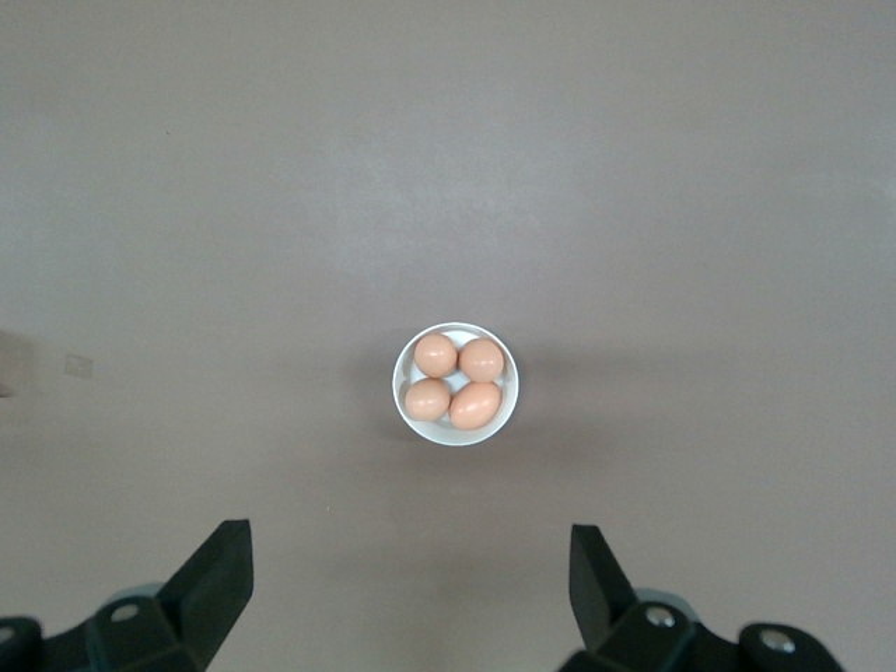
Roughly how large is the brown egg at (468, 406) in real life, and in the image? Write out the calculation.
Physical size ~ 4.6 cm
Edge pixels: (451, 406), (499, 406)
Size in pixels = 499 - 451 = 48 px
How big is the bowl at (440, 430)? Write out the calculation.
Physical size ~ 12.1 cm
Edge pixels: (392, 384), (518, 384)
Size in pixels = 518 - 392 = 126 px
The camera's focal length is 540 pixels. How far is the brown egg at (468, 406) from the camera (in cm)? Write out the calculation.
Depth = focal length * physical size / size in pixels = 540 * 4.6 / 48 = 51.8 cm
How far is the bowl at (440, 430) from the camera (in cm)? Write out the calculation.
Depth = focal length * physical size / size in pixels = 540 * 12.1 / 126 = 51.9 cm
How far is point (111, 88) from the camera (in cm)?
53.3
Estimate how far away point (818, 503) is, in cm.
56.6
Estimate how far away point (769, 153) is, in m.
0.52
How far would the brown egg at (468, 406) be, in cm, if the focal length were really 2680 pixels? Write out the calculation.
Depth = focal length * physical size / size in pixels = 2680 * 4.6 / 48 = 256.8 cm
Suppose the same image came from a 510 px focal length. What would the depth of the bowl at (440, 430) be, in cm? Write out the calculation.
Depth = focal length * physical size / size in pixels = 510 * 12.1 / 126 = 49.0 cm
